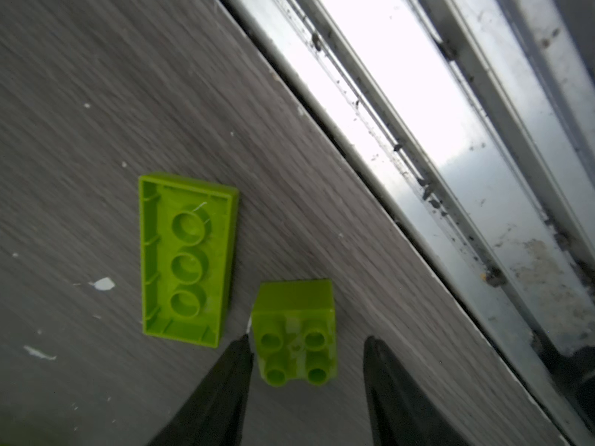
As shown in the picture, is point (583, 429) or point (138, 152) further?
point (583, 429)

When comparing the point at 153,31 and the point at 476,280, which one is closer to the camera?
the point at 153,31

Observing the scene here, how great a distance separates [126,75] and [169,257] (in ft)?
0.208

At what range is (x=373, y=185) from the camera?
0.096m

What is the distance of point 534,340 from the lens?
0.114 metres

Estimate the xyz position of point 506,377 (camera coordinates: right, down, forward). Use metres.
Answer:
(0.102, 0.071, 0.122)

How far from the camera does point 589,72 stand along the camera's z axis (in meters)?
0.078

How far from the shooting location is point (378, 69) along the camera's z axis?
0.083 m

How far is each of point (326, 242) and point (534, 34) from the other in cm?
9.4

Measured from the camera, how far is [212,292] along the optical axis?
0.106 m

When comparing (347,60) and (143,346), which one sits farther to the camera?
(143,346)

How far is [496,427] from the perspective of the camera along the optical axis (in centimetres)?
13.3

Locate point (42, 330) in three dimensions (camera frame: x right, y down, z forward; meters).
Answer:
(-0.127, 0.050, 0.129)

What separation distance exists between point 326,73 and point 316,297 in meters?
0.077

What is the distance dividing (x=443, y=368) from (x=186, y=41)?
0.169 m

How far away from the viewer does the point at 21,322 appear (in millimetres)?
128

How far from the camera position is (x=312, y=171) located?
0.095 meters

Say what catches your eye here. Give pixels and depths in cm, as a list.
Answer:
- small lime brick [295, 332]: 9.5 cm
